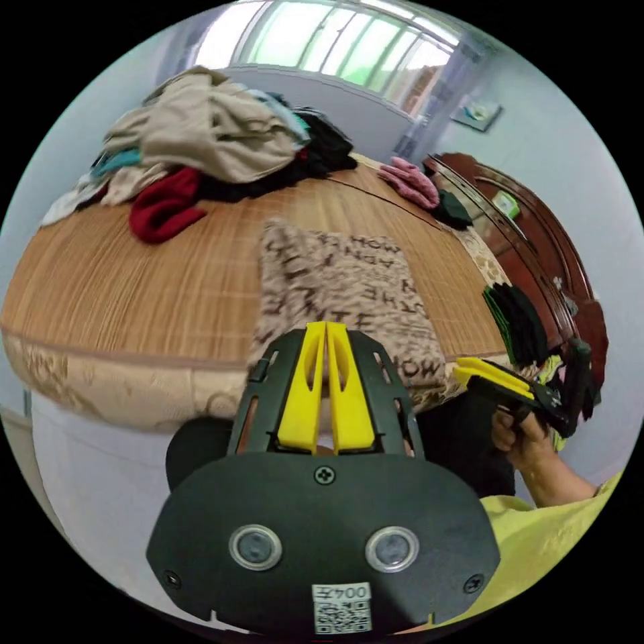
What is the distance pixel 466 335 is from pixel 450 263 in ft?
1.630

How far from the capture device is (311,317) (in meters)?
0.309

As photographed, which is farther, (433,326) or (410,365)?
(433,326)

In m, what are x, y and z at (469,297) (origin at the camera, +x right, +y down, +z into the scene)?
(0.728, -0.154, 0.775)

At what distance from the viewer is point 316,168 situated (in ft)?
2.421

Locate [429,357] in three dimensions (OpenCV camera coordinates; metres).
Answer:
(0.216, 0.060, 0.351)

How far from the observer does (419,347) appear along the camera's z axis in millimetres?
360

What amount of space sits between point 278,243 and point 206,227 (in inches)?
9.85

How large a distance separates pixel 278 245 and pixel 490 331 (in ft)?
3.264

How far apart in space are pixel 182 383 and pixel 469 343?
0.850 meters

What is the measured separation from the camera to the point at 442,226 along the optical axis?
120.6 centimetres

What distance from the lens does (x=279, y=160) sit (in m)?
0.509

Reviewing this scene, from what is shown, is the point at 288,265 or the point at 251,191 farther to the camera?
the point at 251,191

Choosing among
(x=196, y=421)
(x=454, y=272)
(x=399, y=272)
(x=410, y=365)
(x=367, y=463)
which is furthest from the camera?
(x=454, y=272)

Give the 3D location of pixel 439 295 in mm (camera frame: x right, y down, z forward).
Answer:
(448, -127, 650)

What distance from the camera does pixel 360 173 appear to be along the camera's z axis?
112.1cm

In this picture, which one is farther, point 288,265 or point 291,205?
point 291,205

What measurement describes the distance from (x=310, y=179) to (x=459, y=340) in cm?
98.2

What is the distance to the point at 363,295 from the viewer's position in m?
0.399

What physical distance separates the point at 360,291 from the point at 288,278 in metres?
0.160

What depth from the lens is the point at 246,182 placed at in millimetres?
490

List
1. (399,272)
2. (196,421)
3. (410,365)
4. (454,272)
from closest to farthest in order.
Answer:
(196,421) → (410,365) → (399,272) → (454,272)

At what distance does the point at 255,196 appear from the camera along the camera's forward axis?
0.553 meters
